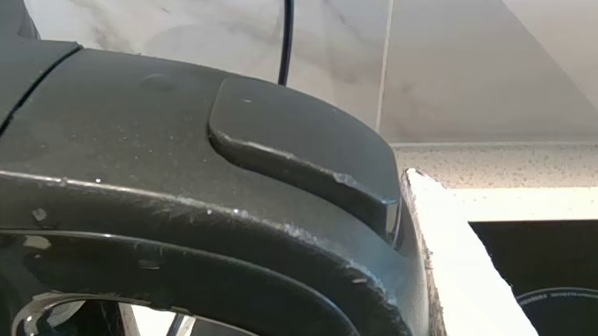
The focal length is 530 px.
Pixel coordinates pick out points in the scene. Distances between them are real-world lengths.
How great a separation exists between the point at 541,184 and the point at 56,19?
0.47 metres

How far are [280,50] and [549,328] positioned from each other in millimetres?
315

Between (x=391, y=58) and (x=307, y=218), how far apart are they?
0.44m

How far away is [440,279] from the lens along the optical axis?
0.277 feet

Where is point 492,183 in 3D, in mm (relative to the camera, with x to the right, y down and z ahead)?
(193, 16, 529)

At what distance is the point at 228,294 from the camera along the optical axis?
66mm

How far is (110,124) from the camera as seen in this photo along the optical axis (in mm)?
67

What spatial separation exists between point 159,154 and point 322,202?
21mm

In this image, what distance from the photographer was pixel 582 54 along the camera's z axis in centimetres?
48.4

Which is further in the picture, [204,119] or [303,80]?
[303,80]

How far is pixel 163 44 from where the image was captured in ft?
1.54

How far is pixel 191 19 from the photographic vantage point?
18.03 inches

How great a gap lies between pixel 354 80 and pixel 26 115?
1.443 feet

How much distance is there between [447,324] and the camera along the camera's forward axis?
0.08m

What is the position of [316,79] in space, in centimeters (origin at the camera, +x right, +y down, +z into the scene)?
(1.6, -7.9, 49.1)

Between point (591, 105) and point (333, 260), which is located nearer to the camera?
point (333, 260)

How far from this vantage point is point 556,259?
1.462ft

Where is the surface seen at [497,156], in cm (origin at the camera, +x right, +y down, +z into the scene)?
(19.9, -1.1, 53.0)

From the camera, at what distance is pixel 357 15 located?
46.1 centimetres

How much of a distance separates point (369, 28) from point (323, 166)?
0.42 meters

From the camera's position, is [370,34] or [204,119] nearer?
[204,119]
